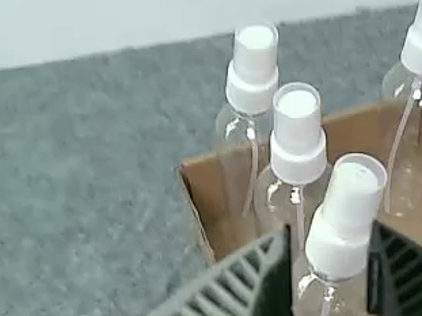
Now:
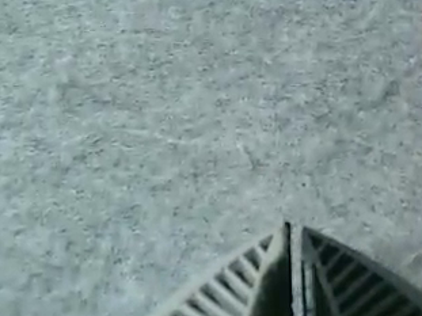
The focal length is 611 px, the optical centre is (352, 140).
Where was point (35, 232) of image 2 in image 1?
out of view
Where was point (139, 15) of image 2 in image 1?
out of view
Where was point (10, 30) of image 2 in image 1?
out of view
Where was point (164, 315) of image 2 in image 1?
on the gripper
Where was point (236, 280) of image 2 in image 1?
on the gripper
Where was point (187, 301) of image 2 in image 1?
on the gripper
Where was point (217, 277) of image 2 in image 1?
on the gripper
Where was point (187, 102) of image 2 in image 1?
out of view
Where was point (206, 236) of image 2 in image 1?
out of view
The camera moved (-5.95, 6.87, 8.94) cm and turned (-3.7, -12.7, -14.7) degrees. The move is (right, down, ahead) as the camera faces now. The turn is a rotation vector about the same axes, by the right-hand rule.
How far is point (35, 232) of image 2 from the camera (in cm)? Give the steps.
In image 1: out of view, so can't triangulate
Estimated depth ≈ 25.7 cm
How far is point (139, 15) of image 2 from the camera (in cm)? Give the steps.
In image 1: out of view, so can't triangulate
Estimated depth ≈ 33.8 cm
